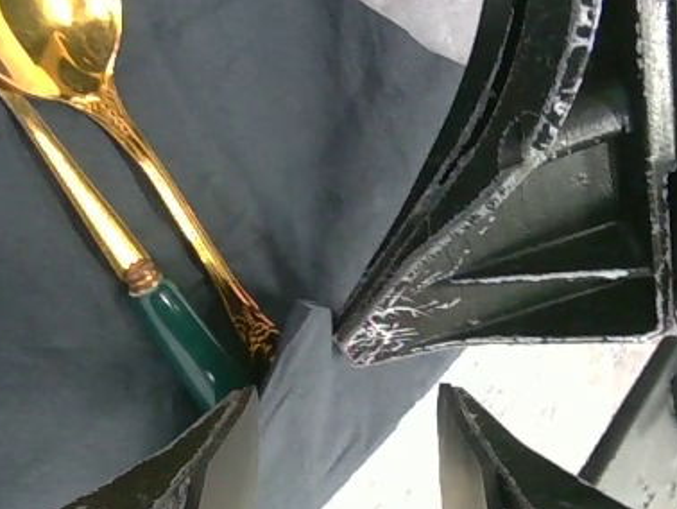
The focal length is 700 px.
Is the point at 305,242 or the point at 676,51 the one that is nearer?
the point at 676,51

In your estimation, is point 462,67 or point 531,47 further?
point 462,67

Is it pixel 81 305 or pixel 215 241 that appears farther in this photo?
pixel 215 241

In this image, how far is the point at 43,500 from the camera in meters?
0.150

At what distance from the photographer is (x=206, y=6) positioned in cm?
16.5

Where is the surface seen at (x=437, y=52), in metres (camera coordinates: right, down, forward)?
(0.031, -0.062, 0.223)

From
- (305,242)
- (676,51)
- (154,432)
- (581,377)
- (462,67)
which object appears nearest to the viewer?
(676,51)

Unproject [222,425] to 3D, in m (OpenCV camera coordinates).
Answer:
(-0.020, 0.030, 0.120)

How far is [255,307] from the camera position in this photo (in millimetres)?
179

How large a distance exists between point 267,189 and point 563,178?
7.4cm

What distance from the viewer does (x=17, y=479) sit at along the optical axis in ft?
0.477

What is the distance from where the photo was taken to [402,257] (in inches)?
6.49

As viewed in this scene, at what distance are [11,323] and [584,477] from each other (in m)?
0.295

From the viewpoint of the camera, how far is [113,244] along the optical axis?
150mm

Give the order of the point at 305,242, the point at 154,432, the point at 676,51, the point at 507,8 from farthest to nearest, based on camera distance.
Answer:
the point at 305,242 → the point at 154,432 → the point at 507,8 → the point at 676,51

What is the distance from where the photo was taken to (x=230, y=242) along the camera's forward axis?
175 mm

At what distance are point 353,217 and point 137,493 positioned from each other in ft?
0.416

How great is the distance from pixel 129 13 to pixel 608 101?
9.8 centimetres

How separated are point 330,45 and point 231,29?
32mm

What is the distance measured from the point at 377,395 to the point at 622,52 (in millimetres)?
134

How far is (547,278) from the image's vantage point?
0.523ft

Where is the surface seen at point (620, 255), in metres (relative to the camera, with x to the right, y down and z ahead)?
(0.062, 0.000, 0.154)

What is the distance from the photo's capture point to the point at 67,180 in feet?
0.468
